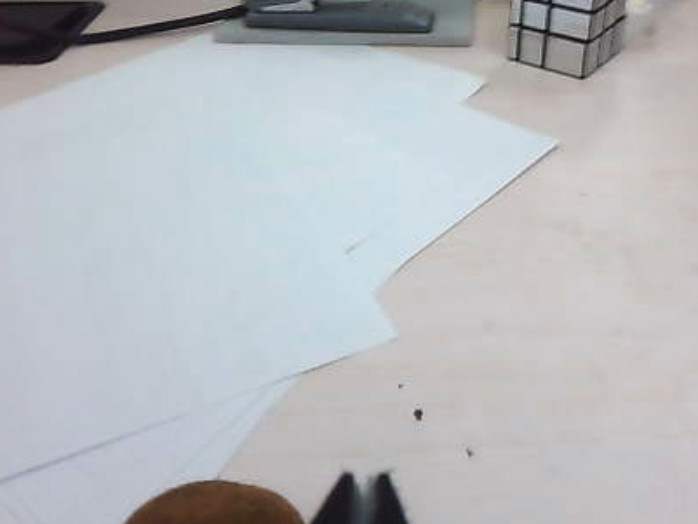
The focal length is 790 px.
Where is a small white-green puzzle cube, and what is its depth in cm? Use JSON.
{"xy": [568, 18], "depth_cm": 49.1}
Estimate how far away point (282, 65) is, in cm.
52.3
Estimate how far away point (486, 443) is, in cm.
26.9
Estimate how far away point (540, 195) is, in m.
0.394
